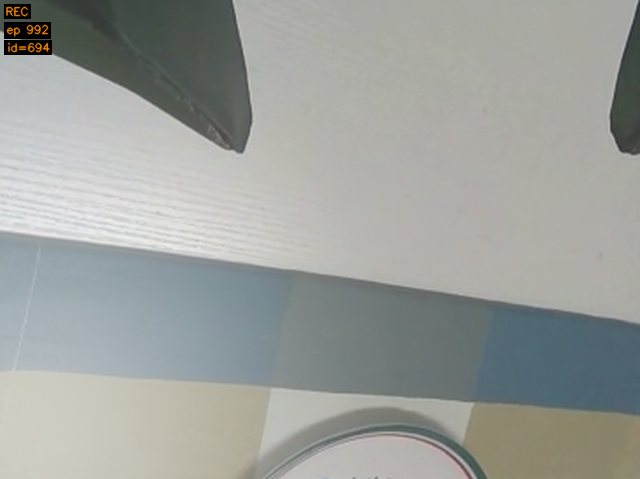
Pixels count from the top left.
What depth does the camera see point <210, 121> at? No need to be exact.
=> 12cm
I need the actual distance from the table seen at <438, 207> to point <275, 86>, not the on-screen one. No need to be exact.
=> 12cm
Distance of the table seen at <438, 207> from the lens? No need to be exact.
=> 41cm
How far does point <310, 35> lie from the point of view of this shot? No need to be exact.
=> 36cm
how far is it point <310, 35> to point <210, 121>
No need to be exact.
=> 25cm
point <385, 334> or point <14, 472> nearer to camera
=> point <14, 472>
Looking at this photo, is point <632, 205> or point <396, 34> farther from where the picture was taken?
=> point <632, 205>
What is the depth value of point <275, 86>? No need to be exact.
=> 36cm
